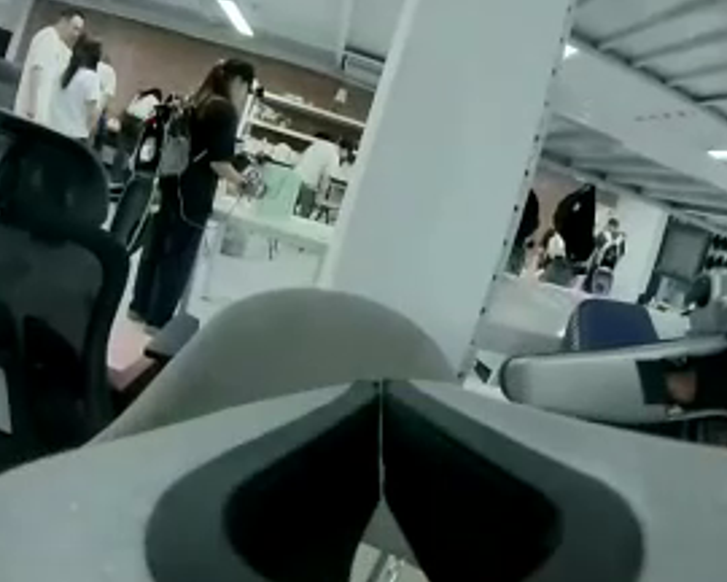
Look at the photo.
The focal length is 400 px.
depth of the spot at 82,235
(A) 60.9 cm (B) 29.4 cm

(A) 60.9 cm

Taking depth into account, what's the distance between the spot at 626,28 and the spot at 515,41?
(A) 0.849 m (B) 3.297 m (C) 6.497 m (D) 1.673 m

(A) 0.849 m

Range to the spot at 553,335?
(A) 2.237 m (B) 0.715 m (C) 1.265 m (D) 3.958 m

(B) 0.715 m

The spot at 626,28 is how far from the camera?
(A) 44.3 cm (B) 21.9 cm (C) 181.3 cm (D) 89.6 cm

(D) 89.6 cm

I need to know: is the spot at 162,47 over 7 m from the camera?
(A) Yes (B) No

(B) No

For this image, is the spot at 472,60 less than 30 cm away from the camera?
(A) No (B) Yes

(A) No

